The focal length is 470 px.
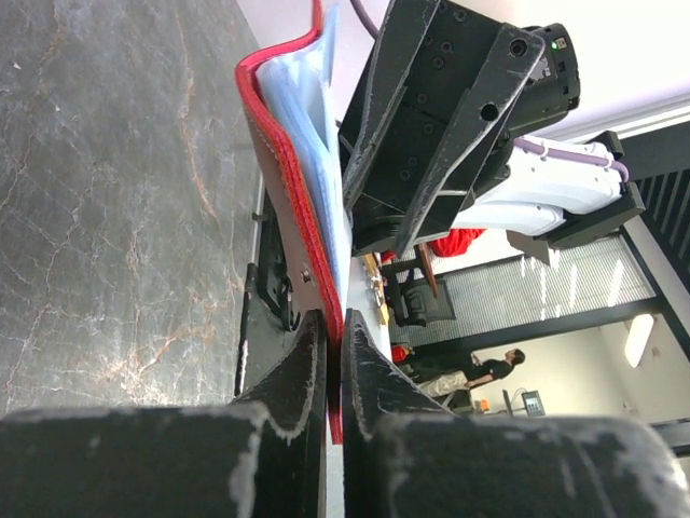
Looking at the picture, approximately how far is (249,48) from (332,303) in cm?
52.8

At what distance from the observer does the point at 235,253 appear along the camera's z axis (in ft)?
1.26

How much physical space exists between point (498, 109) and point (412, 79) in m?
0.05

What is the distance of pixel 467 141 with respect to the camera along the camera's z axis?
20.4cm

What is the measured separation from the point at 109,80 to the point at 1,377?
7.25 inches

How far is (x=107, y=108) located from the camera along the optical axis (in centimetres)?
26.7

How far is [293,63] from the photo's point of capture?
134 mm

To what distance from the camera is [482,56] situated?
0.23 m

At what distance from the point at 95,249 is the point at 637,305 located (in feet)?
16.14

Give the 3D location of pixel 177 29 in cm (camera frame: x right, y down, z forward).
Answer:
(-13.8, -18.8, 38.0)

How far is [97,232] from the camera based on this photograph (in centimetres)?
23.5

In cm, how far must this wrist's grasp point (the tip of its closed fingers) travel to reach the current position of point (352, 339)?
3.8

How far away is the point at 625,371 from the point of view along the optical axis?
409.2 centimetres

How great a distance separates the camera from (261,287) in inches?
16.12

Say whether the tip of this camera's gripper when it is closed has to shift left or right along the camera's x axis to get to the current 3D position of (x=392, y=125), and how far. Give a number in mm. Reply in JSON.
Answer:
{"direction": "right", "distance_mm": 28}

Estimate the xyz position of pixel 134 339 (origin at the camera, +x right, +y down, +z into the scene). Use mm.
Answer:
(-110, 42, 242)

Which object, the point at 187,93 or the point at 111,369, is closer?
the point at 111,369

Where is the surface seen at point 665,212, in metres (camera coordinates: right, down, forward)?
(2.920, -0.426, 4.228)

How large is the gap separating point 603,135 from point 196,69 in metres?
0.42

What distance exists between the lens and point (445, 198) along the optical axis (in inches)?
9.46

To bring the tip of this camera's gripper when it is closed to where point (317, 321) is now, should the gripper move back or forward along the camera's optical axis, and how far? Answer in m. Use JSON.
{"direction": "back", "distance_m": 0.025}

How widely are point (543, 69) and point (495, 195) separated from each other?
15.6 centimetres

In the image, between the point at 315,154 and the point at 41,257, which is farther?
the point at 41,257

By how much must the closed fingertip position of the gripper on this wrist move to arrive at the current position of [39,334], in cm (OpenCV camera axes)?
(-12.2, 1.2, 3.9)

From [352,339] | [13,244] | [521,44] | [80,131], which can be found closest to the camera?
[352,339]

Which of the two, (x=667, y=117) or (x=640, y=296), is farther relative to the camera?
(x=640, y=296)

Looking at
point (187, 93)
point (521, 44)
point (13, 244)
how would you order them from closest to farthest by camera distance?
point (13, 244) → point (521, 44) → point (187, 93)
